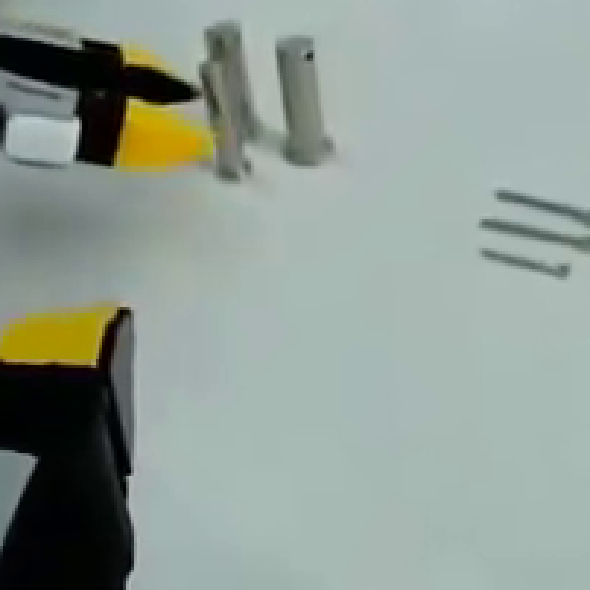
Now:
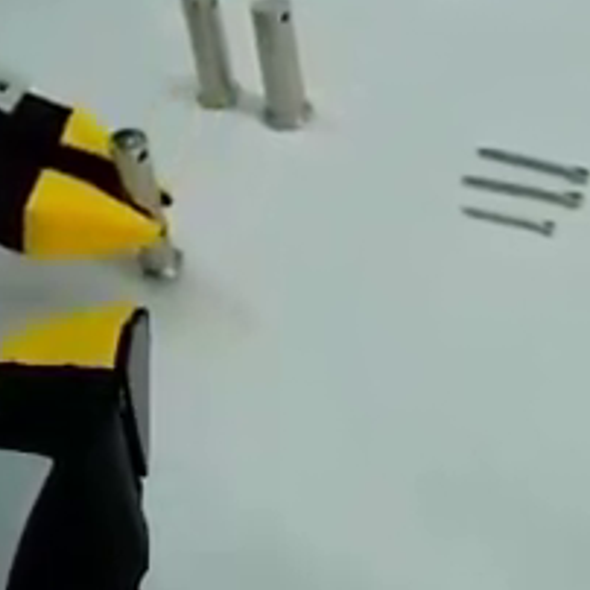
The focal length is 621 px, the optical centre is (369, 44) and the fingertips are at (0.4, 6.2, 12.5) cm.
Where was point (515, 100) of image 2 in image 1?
[531, 136]
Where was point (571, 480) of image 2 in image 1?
[576, 512]
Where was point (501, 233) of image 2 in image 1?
[517, 276]
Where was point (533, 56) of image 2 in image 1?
[550, 96]
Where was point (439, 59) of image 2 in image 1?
[458, 97]
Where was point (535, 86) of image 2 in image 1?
[553, 126]
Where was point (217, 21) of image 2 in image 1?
[240, 58]
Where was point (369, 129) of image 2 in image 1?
[386, 164]
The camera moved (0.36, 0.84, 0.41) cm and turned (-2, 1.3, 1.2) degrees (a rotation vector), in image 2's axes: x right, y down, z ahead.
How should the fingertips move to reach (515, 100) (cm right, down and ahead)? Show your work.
Match in image 1: (531, 136)
Lens distortion: too large to triangulate
Estimated depth ≈ 31.7 cm
Right of the camera ≈ 7.6 cm
Down from the camera ≈ 2.9 cm
Offset = (right, down, depth) - fingertips = (7.6, 2.9, 31.7) - (0.4, 6.2, 12.5) = (7.2, -3.3, 19.2) cm
Between the fingers? no
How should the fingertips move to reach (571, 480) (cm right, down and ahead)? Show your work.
Match in image 1: (576, 512)
Lens distortion: too large to triangulate
Estimated depth ≈ 13.8 cm
Right of the camera ≈ 5.8 cm
Down from the camera ≈ 12.5 cm
Offset = (right, down, depth) - fingertips = (5.8, 12.5, 13.8) - (0.4, 6.2, 12.5) = (5.4, 6.3, 1.3) cm
Between the fingers? no
